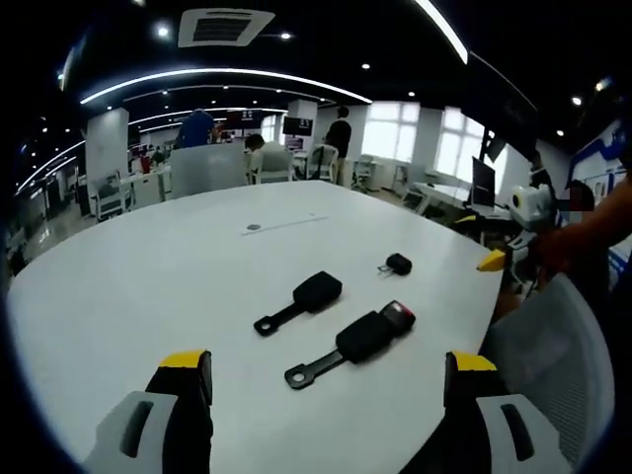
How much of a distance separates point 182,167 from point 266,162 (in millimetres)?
1709

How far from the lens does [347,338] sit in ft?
0.833

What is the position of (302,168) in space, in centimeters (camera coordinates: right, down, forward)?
(-37.4, -138.3, 322.1)

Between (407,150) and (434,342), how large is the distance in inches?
187.52

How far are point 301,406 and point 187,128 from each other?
3219 mm

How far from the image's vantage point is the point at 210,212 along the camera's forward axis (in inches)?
26.43

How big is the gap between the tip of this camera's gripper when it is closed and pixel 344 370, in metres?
0.152

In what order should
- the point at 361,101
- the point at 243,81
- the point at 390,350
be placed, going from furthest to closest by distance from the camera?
the point at 361,101 → the point at 243,81 → the point at 390,350

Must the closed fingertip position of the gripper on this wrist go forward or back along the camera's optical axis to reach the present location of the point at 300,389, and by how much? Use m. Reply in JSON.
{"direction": "forward", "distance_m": 0.091}

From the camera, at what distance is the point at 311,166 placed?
3001 mm

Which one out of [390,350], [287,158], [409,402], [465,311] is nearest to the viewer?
[409,402]

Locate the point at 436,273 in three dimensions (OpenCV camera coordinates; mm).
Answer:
(273, 50, 459)

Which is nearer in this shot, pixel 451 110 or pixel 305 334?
pixel 305 334

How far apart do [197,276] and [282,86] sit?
578.4cm

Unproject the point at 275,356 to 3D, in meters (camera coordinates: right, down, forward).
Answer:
(-0.066, 0.136, 0.243)

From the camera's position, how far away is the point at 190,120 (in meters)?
1.995

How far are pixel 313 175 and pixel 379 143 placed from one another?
254.2 cm

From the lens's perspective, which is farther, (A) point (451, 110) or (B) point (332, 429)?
(A) point (451, 110)

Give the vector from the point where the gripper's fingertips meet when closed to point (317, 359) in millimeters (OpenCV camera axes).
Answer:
(-14, 77, 124)

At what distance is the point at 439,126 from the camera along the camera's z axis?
10.770 ft

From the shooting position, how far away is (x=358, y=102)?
15.186 feet

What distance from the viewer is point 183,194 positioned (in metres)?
0.933

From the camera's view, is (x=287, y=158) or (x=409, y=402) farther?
(x=287, y=158)

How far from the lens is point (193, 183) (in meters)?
0.956

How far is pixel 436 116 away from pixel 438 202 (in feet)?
8.593

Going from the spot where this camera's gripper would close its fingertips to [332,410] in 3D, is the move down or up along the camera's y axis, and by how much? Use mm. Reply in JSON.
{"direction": "down", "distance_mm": 117}

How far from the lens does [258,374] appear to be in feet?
0.708
